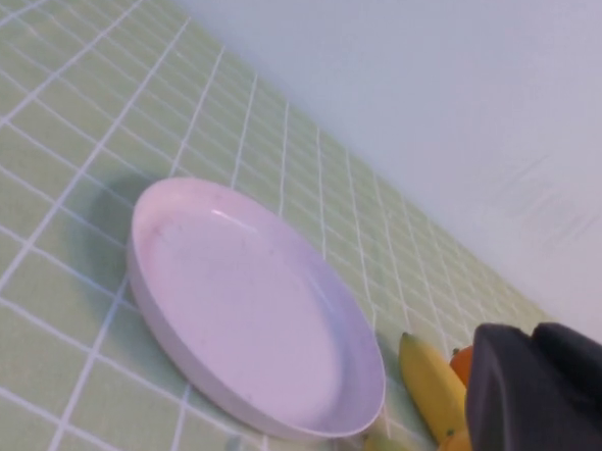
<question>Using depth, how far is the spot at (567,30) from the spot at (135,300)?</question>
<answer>24.2 inches</answer>
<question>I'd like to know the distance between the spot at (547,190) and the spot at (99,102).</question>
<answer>23.7 inches</answer>
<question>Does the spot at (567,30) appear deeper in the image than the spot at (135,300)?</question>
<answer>yes</answer>
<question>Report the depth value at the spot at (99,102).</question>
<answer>17.2 inches</answer>
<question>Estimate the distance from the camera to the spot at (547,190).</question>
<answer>32.2 inches</answer>
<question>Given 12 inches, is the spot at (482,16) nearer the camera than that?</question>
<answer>no</answer>
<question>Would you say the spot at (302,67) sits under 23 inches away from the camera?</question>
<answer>no</answer>
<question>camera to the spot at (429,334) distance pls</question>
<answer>21.6 inches</answer>
